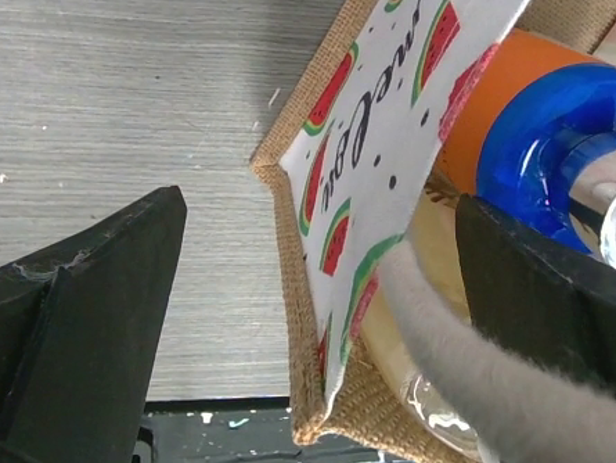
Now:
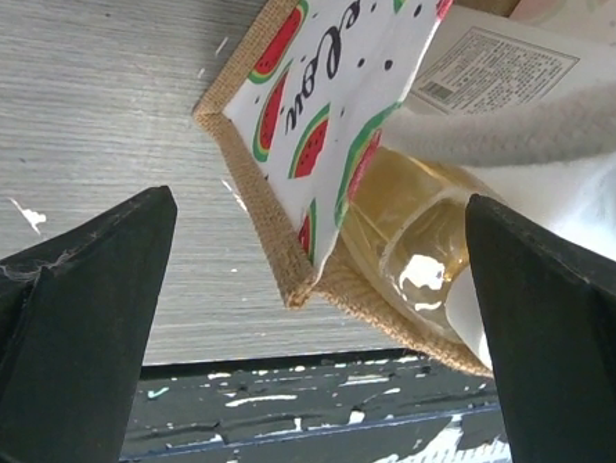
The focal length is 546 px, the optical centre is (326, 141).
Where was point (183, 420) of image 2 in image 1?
[265, 448]
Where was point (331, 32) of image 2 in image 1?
[365, 100]
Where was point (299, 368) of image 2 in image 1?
hidden
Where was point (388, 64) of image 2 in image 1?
[392, 181]
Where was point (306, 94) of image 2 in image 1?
[336, 175]
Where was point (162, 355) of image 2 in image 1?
[240, 389]
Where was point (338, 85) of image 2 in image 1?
[357, 180]
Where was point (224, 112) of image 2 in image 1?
[281, 164]
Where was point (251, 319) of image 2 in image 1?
hidden
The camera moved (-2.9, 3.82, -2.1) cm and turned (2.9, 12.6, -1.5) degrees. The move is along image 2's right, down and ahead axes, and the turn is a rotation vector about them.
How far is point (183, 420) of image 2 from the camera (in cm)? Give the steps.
Same point in image 1: (265, 448)
Lens distortion: small
Without the rotation = (265, 448) rotated by (-2.9, -12.6, 1.5) degrees = (125, 500)
Parallax in y = 500 - 420 = 80 px
Pixels from centre = 500 - 141 = 359 px
Depth = (focal length × move down - pixels from centre × move ahead) / parallax = (546 × 3.82 - 359 × (-2.1)) / 80 = (2085.72 - (-753.9)) / 80 = 2839.62 / 80 = 35.5 cm
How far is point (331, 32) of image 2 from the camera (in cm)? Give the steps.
Same point in image 1: (365, 100)
Lens distortion: small
Without the rotation = (365, 100) rotated by (-2.9, -12.6, 1.5) degrees = (245, 127)
Parallax in y = 127 - 32 = 95 px
Pixels from centre = 127 - 141 = -14 px
Depth = (focal length × move down - pixels from centre × move ahead) / parallax = (546 × 3.82 - (-14) × (-2.1)) / 95 = (2085.72 - 29.4) / 95 = 2056.32 / 95 = 21.6 cm
